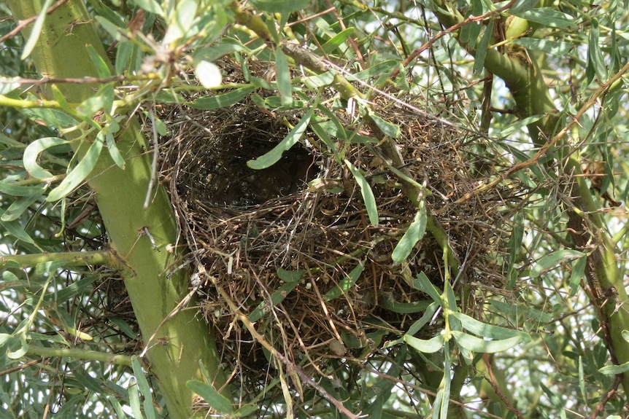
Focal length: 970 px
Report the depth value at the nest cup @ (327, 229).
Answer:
25.8 inches
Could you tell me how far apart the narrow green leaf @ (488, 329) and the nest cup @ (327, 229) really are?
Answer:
5.5 inches
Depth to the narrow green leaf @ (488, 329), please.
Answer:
22.4 inches
